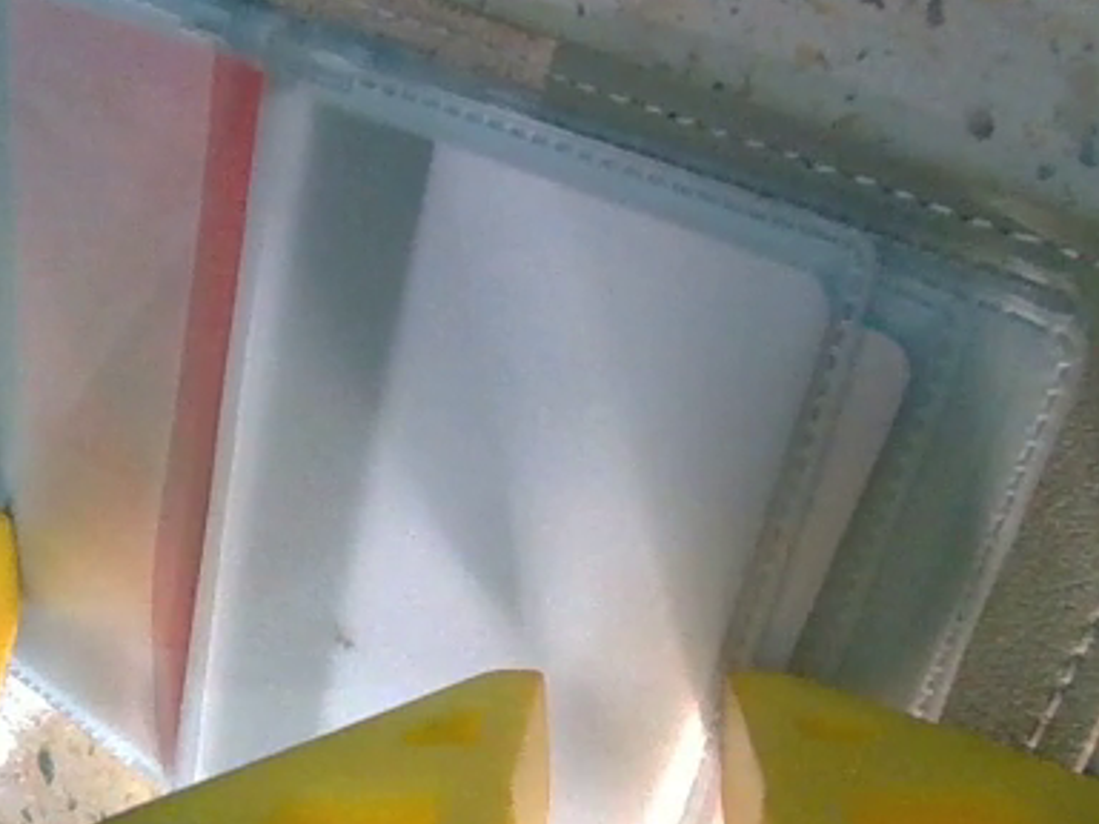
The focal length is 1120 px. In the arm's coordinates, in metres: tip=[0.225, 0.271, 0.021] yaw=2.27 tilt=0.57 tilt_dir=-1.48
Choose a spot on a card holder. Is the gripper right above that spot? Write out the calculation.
Card holder: at (1091, 393)
Spot straight below the gripper: (665, 696)
Offset right in the picture ~ 0.032 m
Offset up in the picture ~ 0.029 m
Picture right, in the arm's axes = (cos(yaw), sin(yaw)) = (cos(2.27), sin(2.27)) = (-0.644, 0.765)
Picture up, in the arm's axes = (-sin(yaw), cos(yaw)) = (-0.765, -0.644)
Move = offset right * picture right + offset up * picture up = 0.032 * (-0.644, 0.765) + 0.029 * (-0.765, -0.644) = (-0.043, 0.006) m
Goal = tip + move = (0.225, 0.271) + (-0.043, 0.006) = (0.182, 0.277) m
Length of the move = sqrt((-0.043)**2 + 0.006**2) = 0.043 m
Lined up (within 0.02 m)? 0.043 >= 0.02, so no
